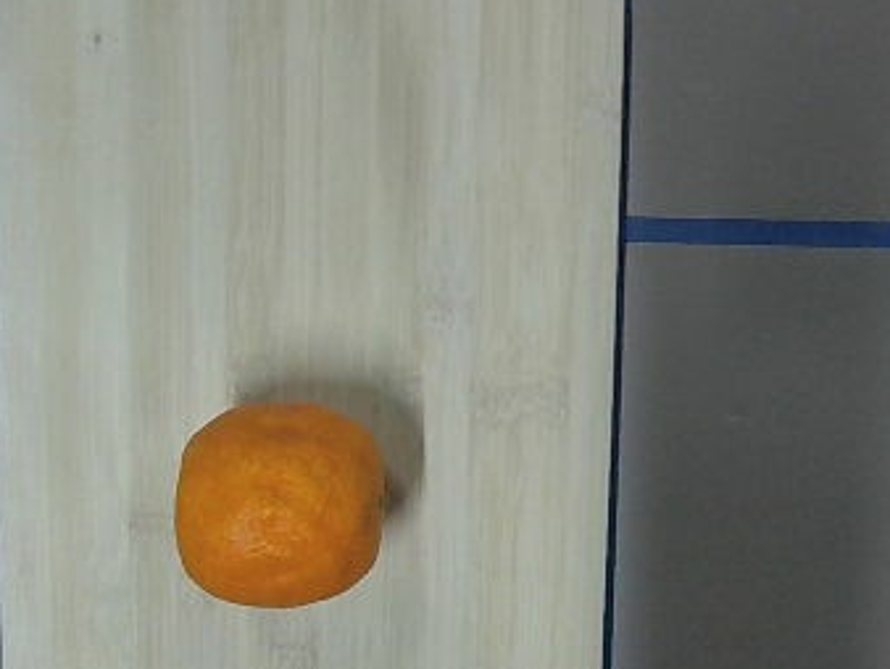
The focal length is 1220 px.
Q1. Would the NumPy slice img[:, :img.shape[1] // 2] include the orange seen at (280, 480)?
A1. yes

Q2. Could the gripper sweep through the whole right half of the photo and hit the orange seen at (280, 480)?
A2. no

